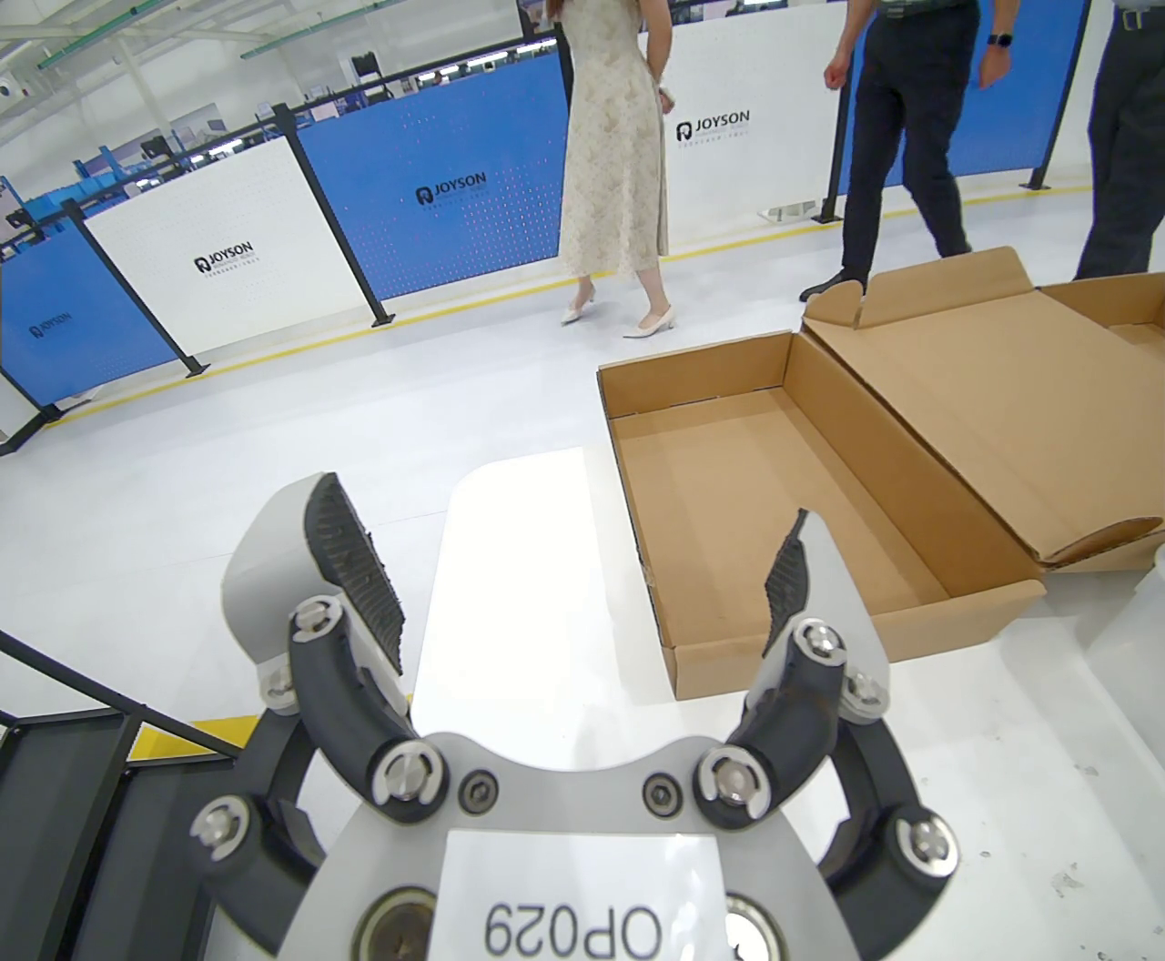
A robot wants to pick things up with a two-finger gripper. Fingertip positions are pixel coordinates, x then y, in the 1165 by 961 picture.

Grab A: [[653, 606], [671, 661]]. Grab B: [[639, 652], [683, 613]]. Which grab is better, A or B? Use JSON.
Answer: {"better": "B", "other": "too_narrow"}

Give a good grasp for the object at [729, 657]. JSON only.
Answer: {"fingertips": [[638, 652], [683, 617]]}

